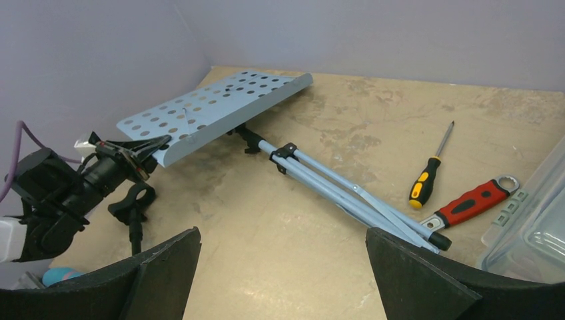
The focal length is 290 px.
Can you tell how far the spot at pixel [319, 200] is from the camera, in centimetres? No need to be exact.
It's 54 centimeters away.
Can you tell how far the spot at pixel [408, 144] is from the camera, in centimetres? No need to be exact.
It's 55 centimeters away.
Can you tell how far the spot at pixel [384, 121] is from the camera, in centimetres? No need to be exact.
It's 60 centimeters away.
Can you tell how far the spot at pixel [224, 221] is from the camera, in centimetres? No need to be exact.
It's 58 centimeters away.
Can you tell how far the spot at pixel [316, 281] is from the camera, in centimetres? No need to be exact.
It's 46 centimeters away.
